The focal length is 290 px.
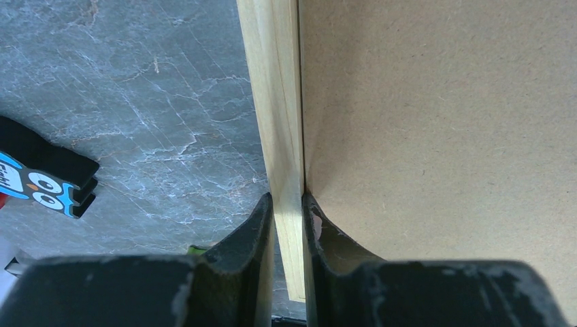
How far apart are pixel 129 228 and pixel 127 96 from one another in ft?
0.457

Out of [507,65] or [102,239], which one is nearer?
[507,65]

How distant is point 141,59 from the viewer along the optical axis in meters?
0.115

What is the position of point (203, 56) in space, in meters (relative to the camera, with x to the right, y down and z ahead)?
(-0.033, -0.040, 0.109)

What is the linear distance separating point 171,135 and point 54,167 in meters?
0.074

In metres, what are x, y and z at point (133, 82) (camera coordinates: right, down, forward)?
(-0.068, -0.035, 0.124)

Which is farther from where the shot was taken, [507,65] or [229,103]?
[229,103]

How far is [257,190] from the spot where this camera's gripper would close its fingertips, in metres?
0.023

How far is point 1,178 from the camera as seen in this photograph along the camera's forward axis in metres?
0.167

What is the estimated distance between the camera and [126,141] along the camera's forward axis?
0.153 metres

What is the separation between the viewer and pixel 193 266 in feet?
0.111

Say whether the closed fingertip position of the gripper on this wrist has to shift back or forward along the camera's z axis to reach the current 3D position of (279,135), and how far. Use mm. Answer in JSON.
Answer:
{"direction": "back", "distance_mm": 33}

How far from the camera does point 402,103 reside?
0.110 meters

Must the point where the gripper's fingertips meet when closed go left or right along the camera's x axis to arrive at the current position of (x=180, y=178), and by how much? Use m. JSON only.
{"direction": "left", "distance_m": 0.063}

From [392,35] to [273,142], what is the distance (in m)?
0.057

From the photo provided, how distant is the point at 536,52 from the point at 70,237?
34.3 cm

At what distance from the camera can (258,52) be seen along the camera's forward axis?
92 mm

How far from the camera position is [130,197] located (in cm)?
19.4

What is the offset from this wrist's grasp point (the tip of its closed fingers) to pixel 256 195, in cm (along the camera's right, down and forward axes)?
(-1.9, -0.1, 1.9)

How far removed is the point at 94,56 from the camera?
0.118m

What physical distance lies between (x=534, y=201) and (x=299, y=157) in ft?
0.365

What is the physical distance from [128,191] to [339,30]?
16.5 centimetres

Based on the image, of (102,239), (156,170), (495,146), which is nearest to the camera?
(495,146)

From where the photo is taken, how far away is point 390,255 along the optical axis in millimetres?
190

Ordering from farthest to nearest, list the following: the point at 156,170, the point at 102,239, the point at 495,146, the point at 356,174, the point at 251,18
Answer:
the point at 102,239 → the point at 156,170 → the point at 356,174 → the point at 495,146 → the point at 251,18

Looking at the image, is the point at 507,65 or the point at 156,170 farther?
the point at 156,170

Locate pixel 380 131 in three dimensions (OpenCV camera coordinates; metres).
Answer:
(0.036, -0.013, 0.121)
